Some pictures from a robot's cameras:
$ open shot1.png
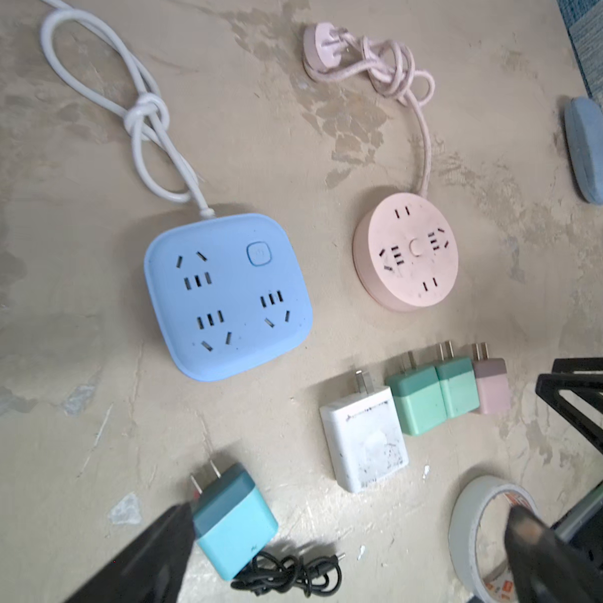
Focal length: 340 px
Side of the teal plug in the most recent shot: right.
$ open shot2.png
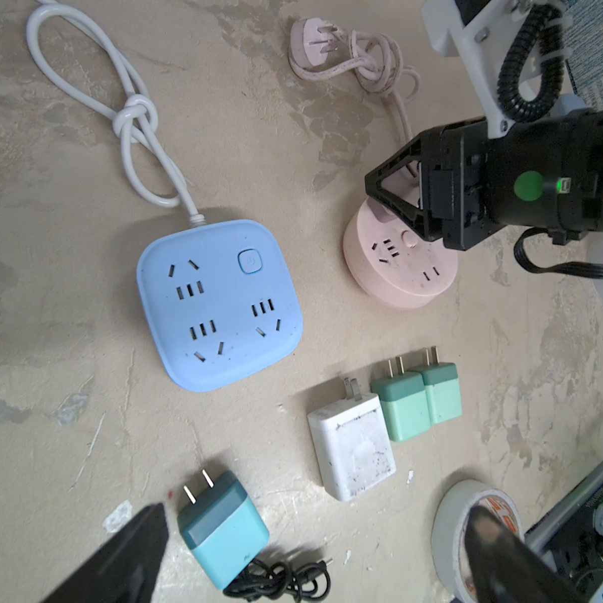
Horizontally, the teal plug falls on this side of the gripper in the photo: right
